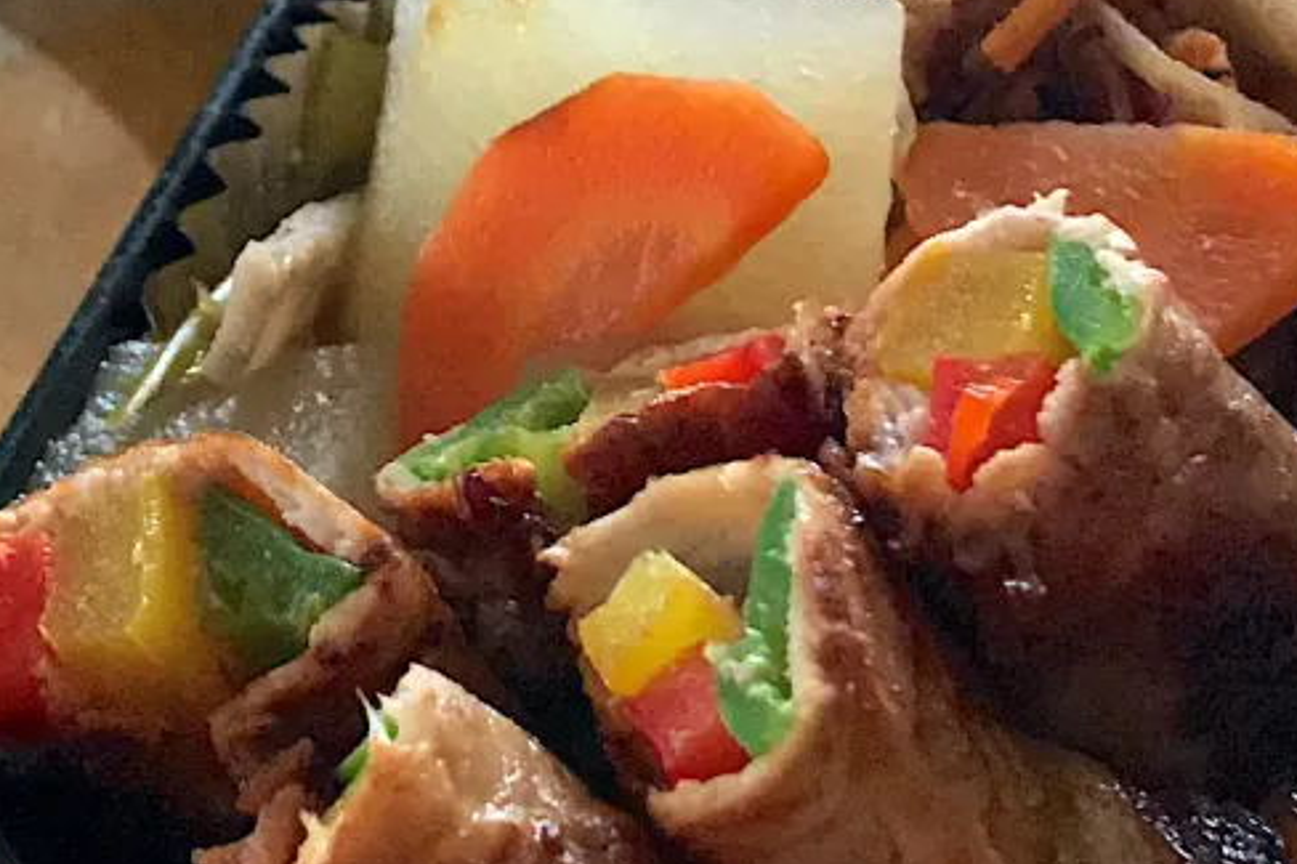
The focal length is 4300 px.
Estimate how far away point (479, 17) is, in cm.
32.9
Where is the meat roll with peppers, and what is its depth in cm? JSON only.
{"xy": [907, 793], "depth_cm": 26.1}
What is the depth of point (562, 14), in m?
0.327
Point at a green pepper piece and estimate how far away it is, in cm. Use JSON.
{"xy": [761, 636], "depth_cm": 26.0}
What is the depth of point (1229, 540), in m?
0.278
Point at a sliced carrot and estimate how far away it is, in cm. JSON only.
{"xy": [1165, 200], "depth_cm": 31.3}
